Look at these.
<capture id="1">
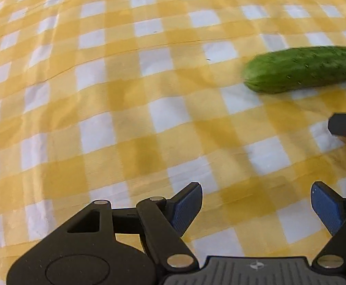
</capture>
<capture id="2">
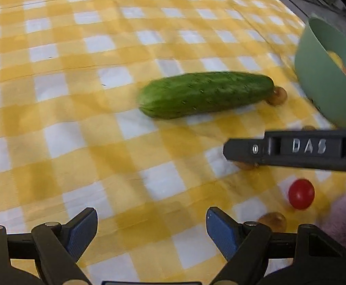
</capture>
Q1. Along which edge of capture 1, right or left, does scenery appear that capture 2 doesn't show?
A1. left

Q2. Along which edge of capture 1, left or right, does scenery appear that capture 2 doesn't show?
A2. left

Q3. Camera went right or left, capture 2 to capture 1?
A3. left

